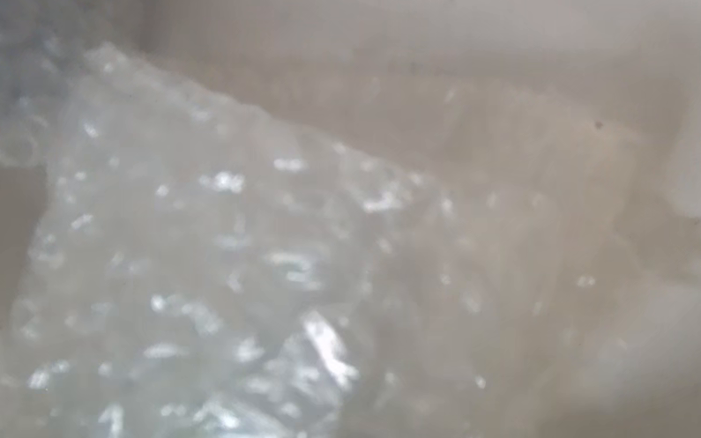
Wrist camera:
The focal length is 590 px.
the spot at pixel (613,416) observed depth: 0.085 metres
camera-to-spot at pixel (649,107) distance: 0.076 metres
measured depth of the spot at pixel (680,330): 0.078 metres
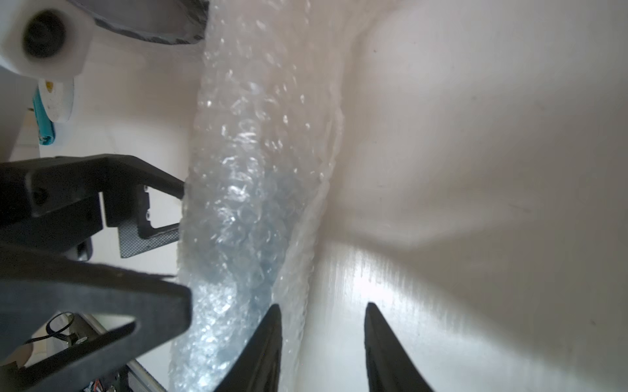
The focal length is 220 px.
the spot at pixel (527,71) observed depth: 0.086 metres
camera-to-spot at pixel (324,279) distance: 0.140 metres
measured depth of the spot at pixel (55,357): 0.086 metres
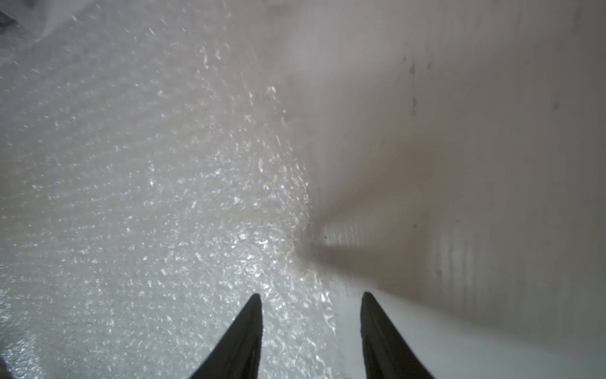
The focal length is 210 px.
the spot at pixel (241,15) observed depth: 0.103 metres
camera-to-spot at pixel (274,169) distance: 0.114 metres
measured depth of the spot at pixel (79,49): 0.140 metres
